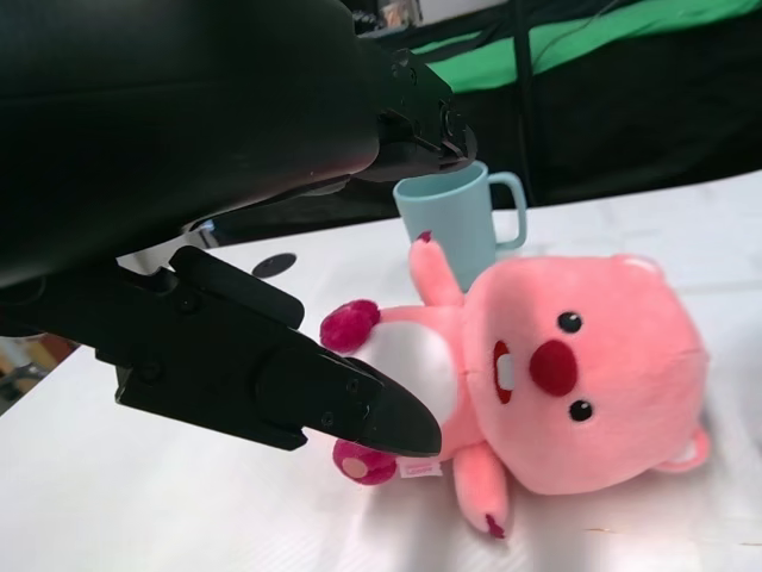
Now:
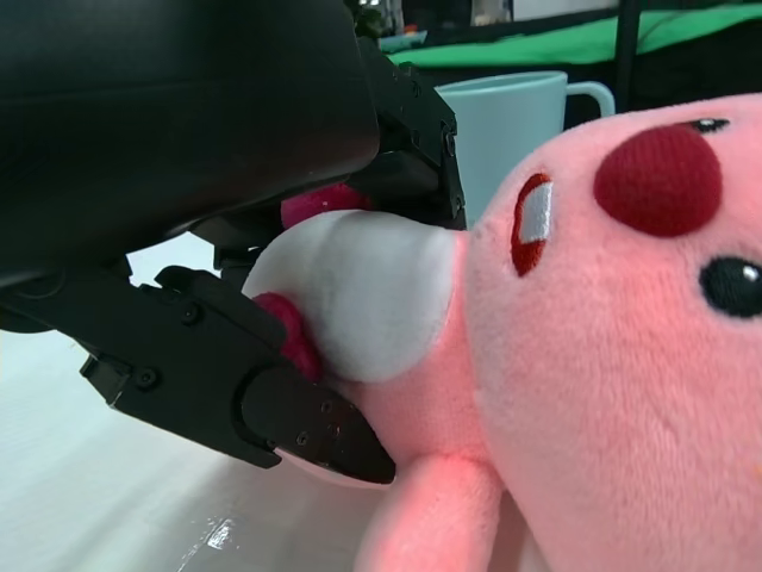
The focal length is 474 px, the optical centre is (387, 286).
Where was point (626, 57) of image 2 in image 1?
[526, 80]
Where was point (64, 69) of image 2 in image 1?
on the gripper
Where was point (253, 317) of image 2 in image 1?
on the gripper
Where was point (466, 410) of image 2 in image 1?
[477, 433]
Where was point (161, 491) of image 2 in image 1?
[317, 502]
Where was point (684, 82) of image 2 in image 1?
[574, 93]
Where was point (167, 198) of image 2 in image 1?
on the gripper
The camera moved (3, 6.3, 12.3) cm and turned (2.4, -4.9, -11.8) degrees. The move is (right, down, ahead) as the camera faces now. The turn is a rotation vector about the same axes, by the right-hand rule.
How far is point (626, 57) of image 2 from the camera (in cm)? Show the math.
In image 1: (526, 80)
Lens distortion: small
With the camera's turn undone = (526, 80) rotated by (-2.4, 4.9, 11.8) degrees = (607, 134)
Parallax in y = 134 − 57 = 77 px
Pixels from centre = 134 − 286 = -152 px
Depth = (focal length × move down − pixels from centre × move ahead) / parallax = (474 × 6.3 − (-152) × 12.3) / 77 = (2986.2 − (-1869.6)) / 77 = 4855.8 / 77 = 63.1 cm
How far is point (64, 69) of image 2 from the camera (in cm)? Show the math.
In image 1: it moves with the camera, so can't triangulate
Depth ≈ 5.3 cm
